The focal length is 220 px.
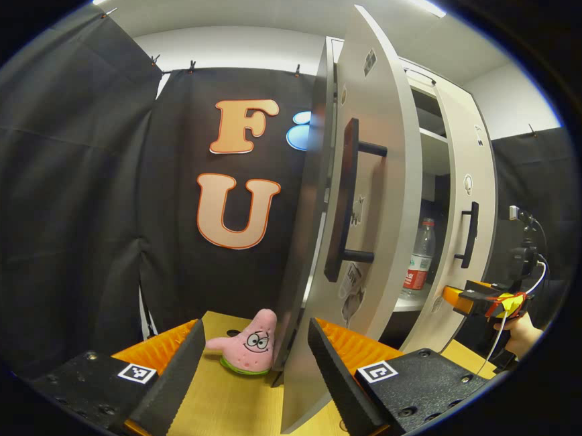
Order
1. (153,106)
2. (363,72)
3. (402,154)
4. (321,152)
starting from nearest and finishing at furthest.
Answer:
(402,154)
(363,72)
(321,152)
(153,106)

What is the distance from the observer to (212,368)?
1.414ft

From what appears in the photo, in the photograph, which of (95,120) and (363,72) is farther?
(95,120)

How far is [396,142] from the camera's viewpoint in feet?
0.47

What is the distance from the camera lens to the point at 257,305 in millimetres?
824

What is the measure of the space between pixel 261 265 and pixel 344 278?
63.9 cm

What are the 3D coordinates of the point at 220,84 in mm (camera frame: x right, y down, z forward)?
(-304, -734, 798)

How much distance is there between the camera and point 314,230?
36.9 cm

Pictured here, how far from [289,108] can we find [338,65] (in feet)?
1.63

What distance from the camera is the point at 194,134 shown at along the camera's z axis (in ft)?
2.54

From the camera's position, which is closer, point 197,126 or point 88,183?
point 88,183

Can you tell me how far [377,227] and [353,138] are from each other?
0.08m

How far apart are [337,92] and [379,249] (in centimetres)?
40.0

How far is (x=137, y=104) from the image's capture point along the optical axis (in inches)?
23.24

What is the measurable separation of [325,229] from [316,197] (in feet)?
0.21

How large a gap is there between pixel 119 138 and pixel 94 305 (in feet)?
2.27

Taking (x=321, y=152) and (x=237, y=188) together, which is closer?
(x=321, y=152)

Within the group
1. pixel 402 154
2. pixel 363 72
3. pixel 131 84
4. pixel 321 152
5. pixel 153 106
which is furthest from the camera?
pixel 153 106

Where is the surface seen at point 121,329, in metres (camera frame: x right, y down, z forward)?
(-0.656, 0.526, 0.546)

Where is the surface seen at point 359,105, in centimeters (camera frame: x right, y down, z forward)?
(9.6, -16.5, 23.6)

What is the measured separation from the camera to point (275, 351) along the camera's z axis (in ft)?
1.36

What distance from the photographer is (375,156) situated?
184 mm

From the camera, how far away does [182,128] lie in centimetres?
77.0
